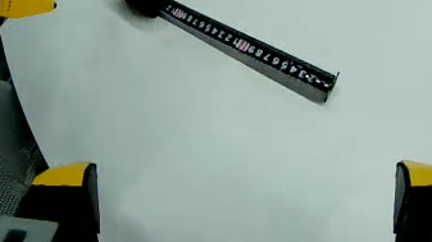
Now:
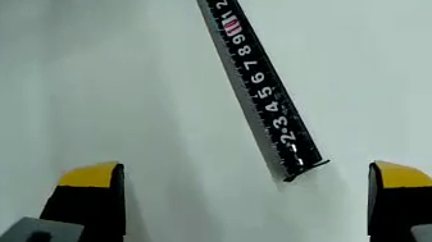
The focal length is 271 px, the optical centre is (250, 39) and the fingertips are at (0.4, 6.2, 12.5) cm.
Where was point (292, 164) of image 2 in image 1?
[324, 88]
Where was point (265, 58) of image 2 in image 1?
[273, 48]
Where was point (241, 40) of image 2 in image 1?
[253, 49]
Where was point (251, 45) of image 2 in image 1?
[262, 48]
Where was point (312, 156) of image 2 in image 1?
[329, 78]
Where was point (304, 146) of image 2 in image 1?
[322, 76]
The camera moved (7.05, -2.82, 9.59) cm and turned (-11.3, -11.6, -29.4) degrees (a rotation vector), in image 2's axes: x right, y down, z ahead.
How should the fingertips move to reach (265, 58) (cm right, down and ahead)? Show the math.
In image 1: (273, 48)
Lens distortion: small
With the camera's turn undone = (273, 48) rotated by (11.3, 11.6, 29.4) degrees = (334, 21)
Parallax in x = 334 - 265 = 69 px
Pixels from centre = 334 - 250 = 84 px
Depth = (focal length × move right - pixels from centre × move ahead) / parallax = (271 × 7.05 - 84 × 9.59) / 69 = (1910.55 - 805.56) / 69 = 1104.99 / 69 = 16.0 cm
Right of the camera = (x - centre x) × depth / focal length = (265 - 250) × 16.0 / 271 = 0.9 cm
Down from the camera = (y - centre y) × depth / focal length = (58 - 39) × 16.0 / 271 = 1.1 cm
From the fingertips = (right, down, depth) - fingertips = (0.9, 1.1, 16.0) - (0.4, 6.2, 12.5) = (0.5, -5.1, 3.5) cm
If I closed now, would that point be between the fingertips? no
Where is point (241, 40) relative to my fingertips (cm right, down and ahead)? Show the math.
In image 1: (253, 49)
Lens distortion: small
With the camera's turn undone = (253, 49) rotated by (11.3, 11.6, 29.4) degrees = (315, 11)
Parallax in x = 315 - 241 = 74 px
Pixels from centre = 315 - 250 = 65 px
Depth = (focal length × move right - pixels from centre × move ahead) / parallax = (271 × 7.05 - 65 × 9.59) / 74 = (1910.55 - 623.35) / 74 = 1287.2 / 74 = 17.4 cm
Right of the camera = (x - centre x) × depth / focal length = (241 - 250) × 17.4 / 271 = -0.6 cm
Down from the camera = (y - centre y) × depth / focal length = (40 - 39) × 17.4 / 271 = 0.1 cm
From the fingertips = (right, down, depth) - fingertips = (-0.6, 0.1, 17.4) - (0.4, 6.2, 12.5) = (-1.0, -6.1, 4.9) cm
If I closed now, would that point be between the fingertips? no
